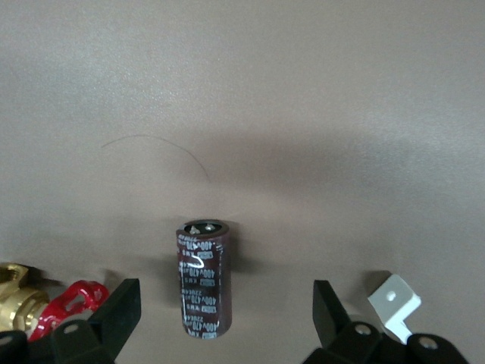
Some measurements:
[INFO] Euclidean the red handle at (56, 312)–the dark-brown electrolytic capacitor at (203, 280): 0.07 m
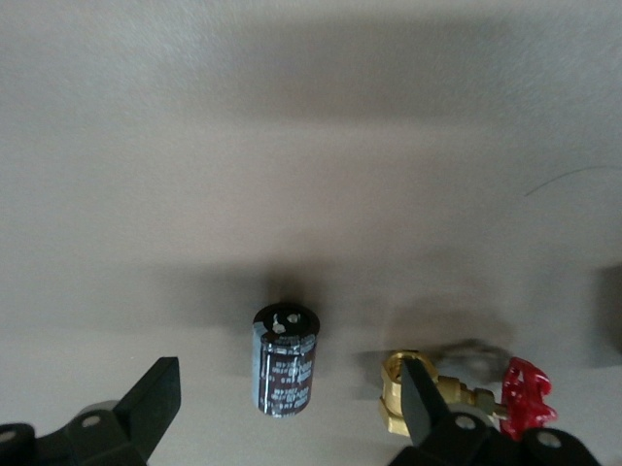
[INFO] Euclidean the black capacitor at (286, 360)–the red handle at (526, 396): 0.10 m
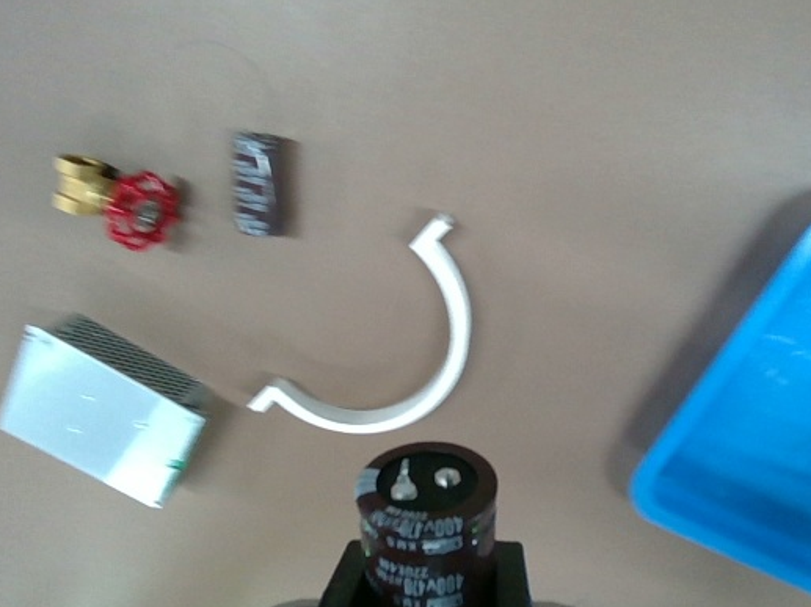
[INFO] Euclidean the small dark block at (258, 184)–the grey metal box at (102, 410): 0.21 m
